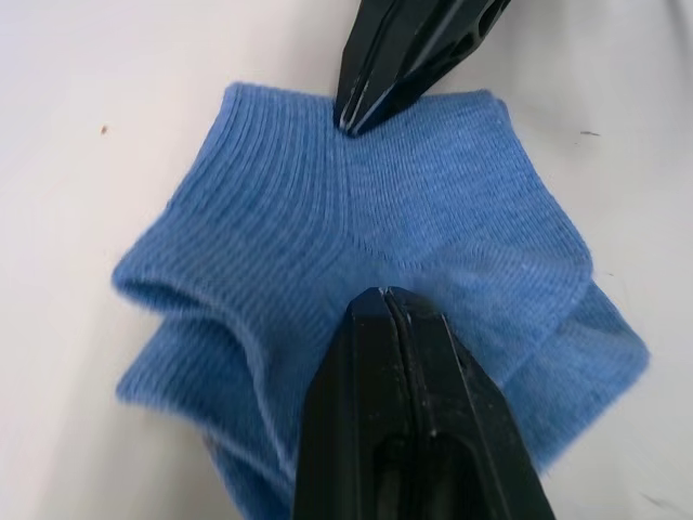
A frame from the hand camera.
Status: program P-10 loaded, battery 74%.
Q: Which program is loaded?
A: P-10
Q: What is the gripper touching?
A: The gripper's black fingertips appear to be touching blue ribbed knit fabric.
Q: how far away is the spot at (100,504) from the camera in this shot
A: I'd say 85 mm.
Q: Tell me the distance between the camera and the spot at (290,254).
A: I'd say 94 mm.
Q: What's the z-distance of the top sock at (272,228) from the camera?
A: The top sock at (272,228) sits about 96 mm away.
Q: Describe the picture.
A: Two black gripper fingers are positioned over a folded piece of blue ribbed knit fabric, which looks like a sock, on a whitish surface.
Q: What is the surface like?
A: It is a plain, whitish surface with a few small specks and marks.
